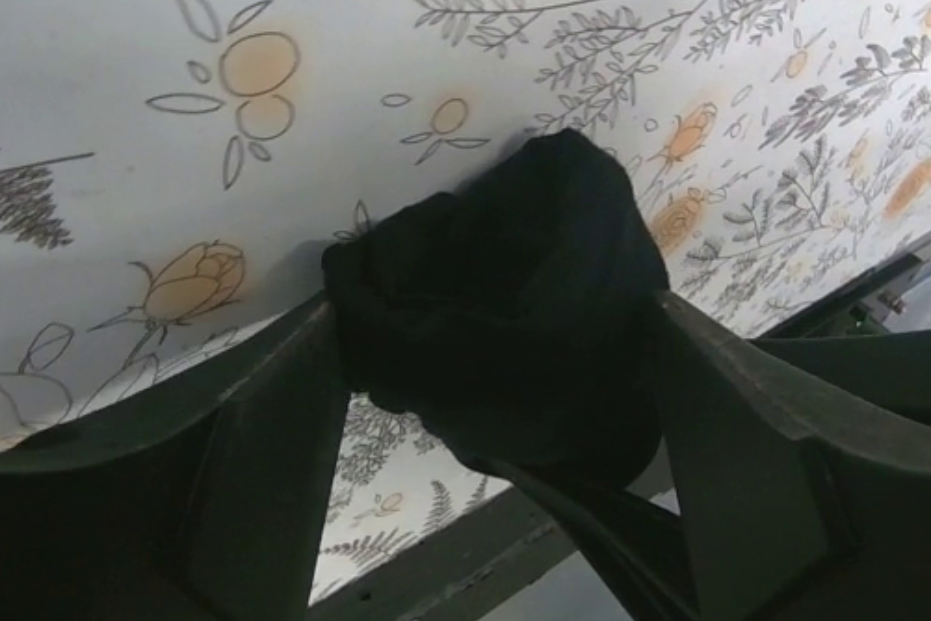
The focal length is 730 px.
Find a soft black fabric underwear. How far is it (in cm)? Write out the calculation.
Location: (484, 264)
Endpoints: (392, 412), (664, 266)
Size in pixels = √((664 − 392)² + (412 − 266)²) = 309 px
Actual size ≈ 6.5 cm
Distance from the camera = focal length × actual size / size in pixels = 730 × 6.5 / 309 = 15.4 cm
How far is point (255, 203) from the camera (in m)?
0.131
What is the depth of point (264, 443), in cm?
9.6
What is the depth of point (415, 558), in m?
0.268
